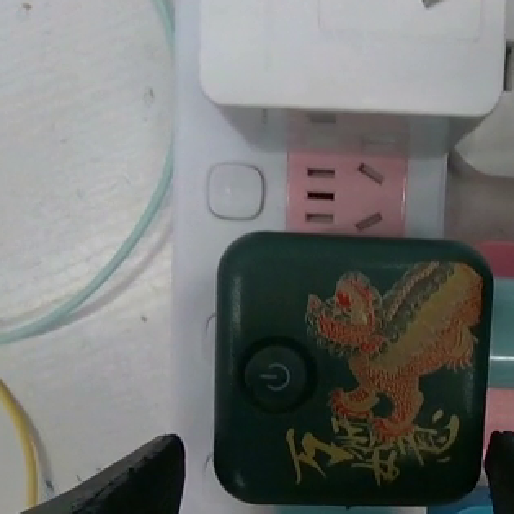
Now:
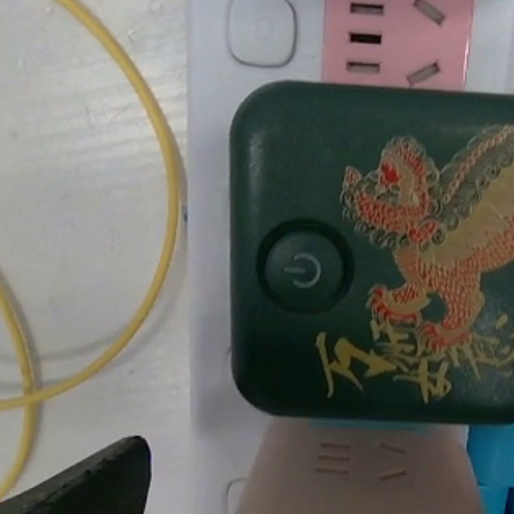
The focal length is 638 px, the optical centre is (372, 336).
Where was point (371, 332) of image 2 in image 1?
moved
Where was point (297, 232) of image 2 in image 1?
moved
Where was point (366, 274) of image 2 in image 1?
moved
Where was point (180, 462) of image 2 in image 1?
out of view
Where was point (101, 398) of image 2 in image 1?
out of view
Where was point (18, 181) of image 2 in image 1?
out of view
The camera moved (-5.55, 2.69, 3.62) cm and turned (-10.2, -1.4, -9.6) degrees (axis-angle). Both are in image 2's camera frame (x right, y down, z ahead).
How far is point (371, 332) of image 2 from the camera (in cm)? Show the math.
In image 1: it moved, so can't triangulate
Estimated depth ≈ 10.4 cm
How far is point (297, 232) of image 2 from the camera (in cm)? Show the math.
In image 1: it moved, so can't triangulate
Estimated depth ≈ 9.9 cm
